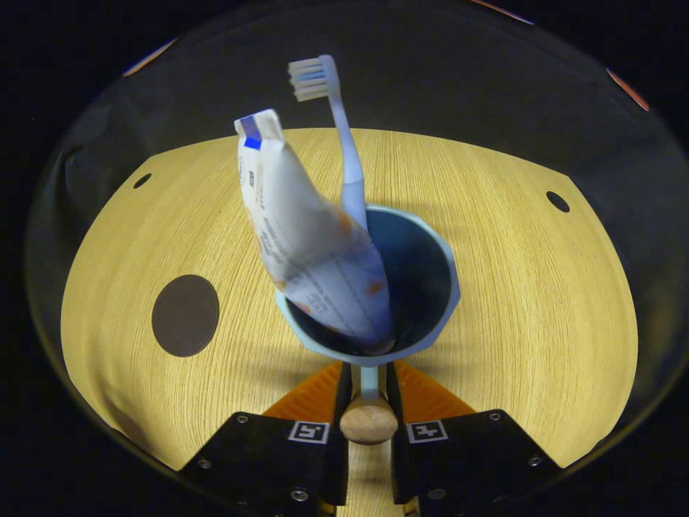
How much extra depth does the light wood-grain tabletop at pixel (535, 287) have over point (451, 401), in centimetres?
12.0 centimetres
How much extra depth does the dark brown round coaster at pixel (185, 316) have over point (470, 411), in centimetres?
12.7 centimetres
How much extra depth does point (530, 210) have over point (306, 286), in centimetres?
18.5 centimetres
